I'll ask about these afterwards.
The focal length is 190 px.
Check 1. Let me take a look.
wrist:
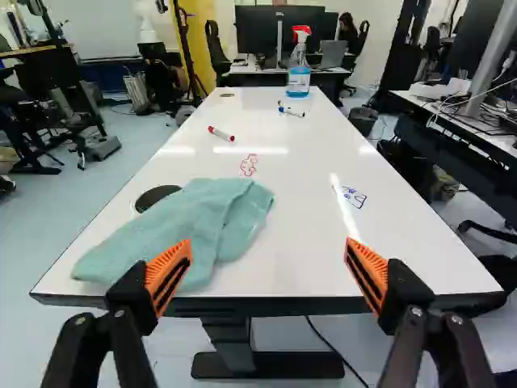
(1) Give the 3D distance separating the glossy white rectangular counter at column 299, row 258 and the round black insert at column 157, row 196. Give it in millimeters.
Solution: 265mm
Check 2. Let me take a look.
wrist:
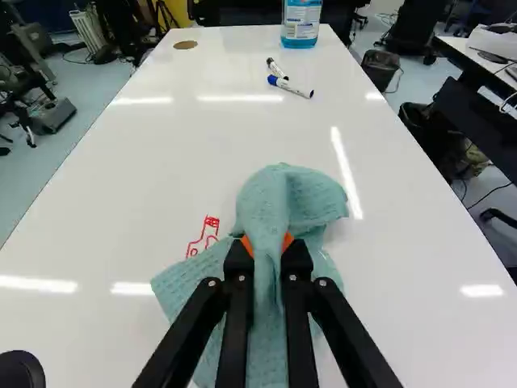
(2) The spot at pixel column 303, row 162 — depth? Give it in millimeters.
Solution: 305mm
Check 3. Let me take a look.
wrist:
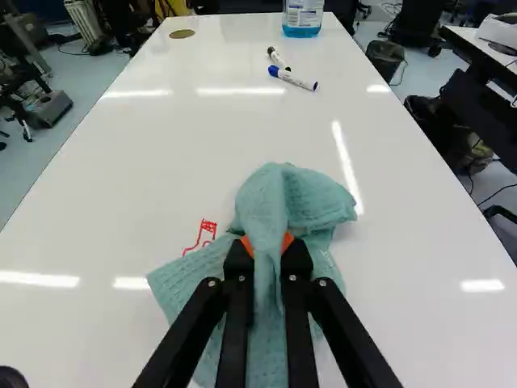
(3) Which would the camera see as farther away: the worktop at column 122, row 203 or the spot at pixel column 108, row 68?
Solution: The spot at pixel column 108, row 68
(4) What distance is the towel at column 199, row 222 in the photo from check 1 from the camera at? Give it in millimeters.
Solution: 271mm
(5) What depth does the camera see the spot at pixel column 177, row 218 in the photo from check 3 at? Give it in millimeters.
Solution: 231mm
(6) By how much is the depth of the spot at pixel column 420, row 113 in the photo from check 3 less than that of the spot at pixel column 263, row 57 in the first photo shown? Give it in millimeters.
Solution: 1030mm
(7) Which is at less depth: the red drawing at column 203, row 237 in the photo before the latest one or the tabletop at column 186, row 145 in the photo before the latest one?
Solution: The red drawing
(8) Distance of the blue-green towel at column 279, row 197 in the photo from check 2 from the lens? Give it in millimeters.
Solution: 165mm
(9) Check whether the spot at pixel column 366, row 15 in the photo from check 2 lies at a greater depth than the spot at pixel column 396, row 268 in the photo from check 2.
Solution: Yes
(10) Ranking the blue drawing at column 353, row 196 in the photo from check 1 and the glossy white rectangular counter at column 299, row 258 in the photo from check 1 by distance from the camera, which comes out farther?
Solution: The blue drawing
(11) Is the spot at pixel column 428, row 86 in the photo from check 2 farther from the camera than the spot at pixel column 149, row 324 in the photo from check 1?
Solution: Yes
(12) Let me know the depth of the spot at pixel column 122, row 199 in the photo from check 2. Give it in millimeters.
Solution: 261mm
